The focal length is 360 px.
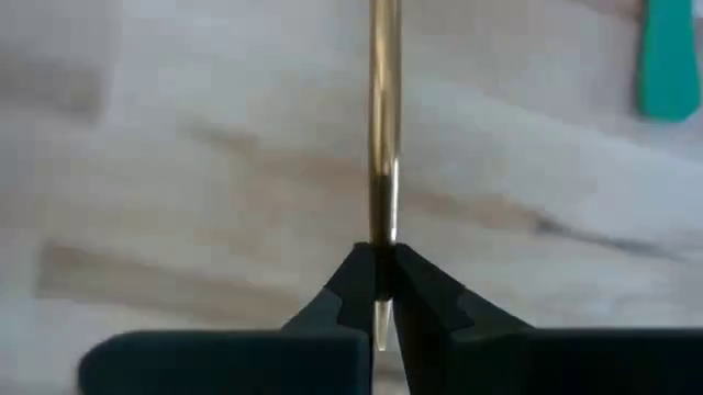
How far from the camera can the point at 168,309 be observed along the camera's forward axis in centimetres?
14.5

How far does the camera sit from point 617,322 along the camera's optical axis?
0.509 ft

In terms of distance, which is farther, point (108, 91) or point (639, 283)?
point (639, 283)

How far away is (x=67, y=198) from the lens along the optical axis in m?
0.13

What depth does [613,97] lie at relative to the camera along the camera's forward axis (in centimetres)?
13.2

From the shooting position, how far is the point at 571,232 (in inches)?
5.68

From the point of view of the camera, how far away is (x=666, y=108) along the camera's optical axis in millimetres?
134

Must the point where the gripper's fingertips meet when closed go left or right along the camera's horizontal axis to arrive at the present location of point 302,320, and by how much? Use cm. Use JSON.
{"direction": "left", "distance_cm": 1.9}

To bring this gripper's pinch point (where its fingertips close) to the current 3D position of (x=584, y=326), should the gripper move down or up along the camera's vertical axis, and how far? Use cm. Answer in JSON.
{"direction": "down", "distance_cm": 3.6}

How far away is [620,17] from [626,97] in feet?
0.09

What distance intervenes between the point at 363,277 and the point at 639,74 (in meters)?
0.13

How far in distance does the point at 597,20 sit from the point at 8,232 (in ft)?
0.76

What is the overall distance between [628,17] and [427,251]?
4.40 inches

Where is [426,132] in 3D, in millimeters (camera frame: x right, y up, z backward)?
(27, 26, -132)

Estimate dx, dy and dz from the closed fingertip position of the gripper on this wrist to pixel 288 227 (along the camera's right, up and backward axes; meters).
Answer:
(-0.036, 0.009, -0.029)

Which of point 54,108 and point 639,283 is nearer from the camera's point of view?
point 54,108

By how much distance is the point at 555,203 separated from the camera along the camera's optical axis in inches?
5.55

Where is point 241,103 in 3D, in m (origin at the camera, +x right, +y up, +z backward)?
(-0.041, 0.035, -0.127)

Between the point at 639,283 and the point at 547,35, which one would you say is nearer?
the point at 547,35

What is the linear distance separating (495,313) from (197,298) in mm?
122

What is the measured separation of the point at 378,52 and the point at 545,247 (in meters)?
0.10

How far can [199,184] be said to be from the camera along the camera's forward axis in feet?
0.44

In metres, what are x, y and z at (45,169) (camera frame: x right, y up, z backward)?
(-0.114, 0.012, -0.130)

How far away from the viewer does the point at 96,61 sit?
122mm

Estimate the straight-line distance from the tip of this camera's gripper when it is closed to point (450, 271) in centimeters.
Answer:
4.8
